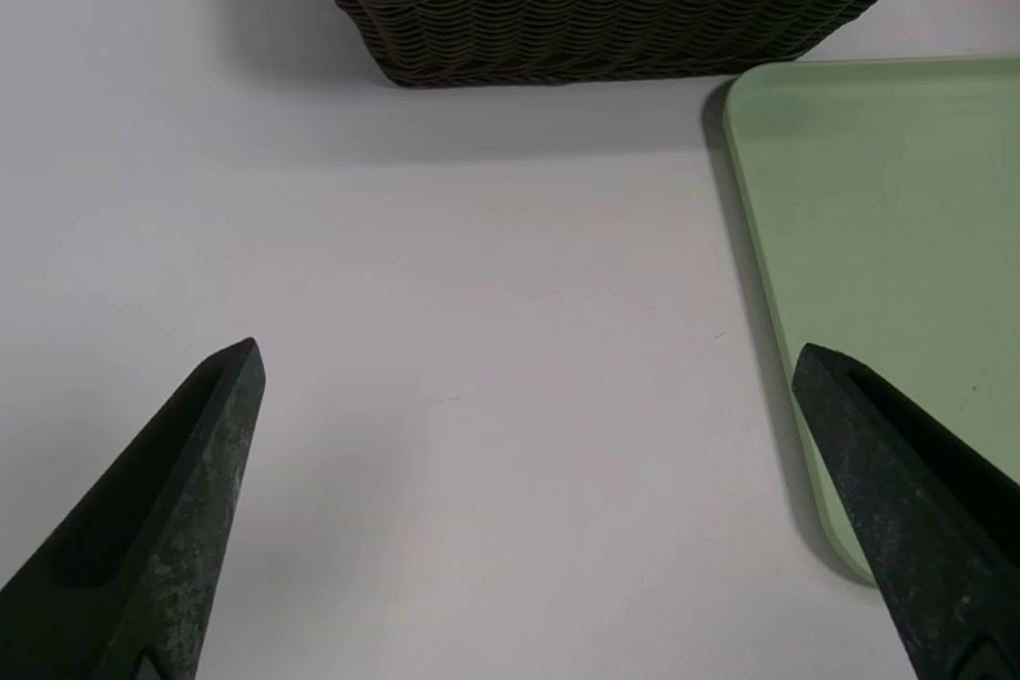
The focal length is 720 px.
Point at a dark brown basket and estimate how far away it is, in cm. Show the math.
Pixel: (451, 36)
Edges: (363, 35), (825, 35)
Size in the image = 825 - 363 = 462 px
Real size ≈ 22.8 cm
Distance = focal length · real size / size in the image = 720 · 22.8 / 462 = 35.5 cm
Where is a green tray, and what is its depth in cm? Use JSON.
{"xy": [964, 185], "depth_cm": 35.7}
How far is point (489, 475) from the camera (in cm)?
29.7
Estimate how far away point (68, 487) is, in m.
0.292
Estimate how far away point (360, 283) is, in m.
0.330
